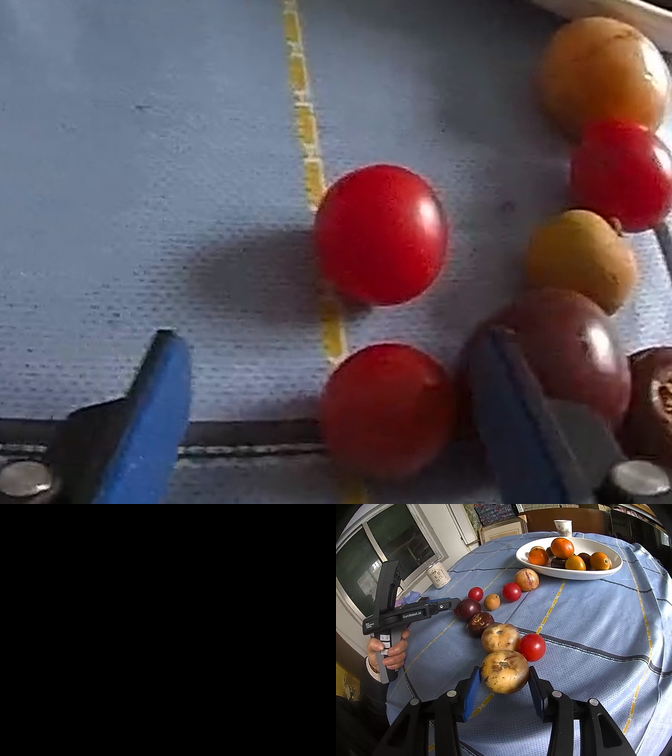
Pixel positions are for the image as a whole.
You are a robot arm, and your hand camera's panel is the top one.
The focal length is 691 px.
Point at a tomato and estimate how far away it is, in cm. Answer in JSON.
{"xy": [388, 411], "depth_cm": 12.2}
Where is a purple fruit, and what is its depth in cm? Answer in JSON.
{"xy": [571, 354], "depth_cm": 12.6}
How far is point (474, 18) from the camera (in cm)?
24.3
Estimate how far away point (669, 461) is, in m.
0.129
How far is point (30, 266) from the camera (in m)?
0.148
